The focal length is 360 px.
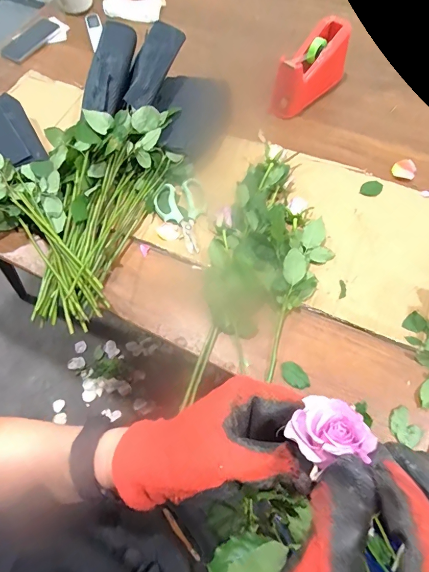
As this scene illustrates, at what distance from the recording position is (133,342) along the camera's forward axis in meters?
1.309

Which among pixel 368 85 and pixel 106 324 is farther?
pixel 106 324

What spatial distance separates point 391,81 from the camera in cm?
90.8

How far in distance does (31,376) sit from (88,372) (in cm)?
23.4

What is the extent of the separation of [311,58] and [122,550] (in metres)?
0.934

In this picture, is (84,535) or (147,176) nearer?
(84,535)

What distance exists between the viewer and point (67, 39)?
1.079m

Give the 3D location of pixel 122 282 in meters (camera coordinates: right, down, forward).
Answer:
(-0.161, -0.006, 0.624)

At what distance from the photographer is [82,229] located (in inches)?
25.14

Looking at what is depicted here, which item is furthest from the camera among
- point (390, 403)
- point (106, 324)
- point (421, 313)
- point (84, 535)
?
point (106, 324)

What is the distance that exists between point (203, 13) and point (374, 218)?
0.920 metres

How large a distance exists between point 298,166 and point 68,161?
44.2 cm

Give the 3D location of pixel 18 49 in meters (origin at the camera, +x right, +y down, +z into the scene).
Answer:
(-0.560, -0.676, 1.011)

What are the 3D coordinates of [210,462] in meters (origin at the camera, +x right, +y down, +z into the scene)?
(-0.002, 0.104, 0.210)

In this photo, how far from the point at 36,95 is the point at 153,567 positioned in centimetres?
98.1

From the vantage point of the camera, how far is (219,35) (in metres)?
1.048

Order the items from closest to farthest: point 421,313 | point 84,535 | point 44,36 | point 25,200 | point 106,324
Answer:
point 84,535 → point 421,313 → point 25,200 → point 44,36 → point 106,324

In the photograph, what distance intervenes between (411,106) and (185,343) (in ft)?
2.563

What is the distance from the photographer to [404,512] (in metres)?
0.150

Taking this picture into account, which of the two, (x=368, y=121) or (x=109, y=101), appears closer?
(x=109, y=101)

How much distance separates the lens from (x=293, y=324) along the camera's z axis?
570 millimetres

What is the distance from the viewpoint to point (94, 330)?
4.387ft

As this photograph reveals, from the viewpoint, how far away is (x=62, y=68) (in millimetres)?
1051
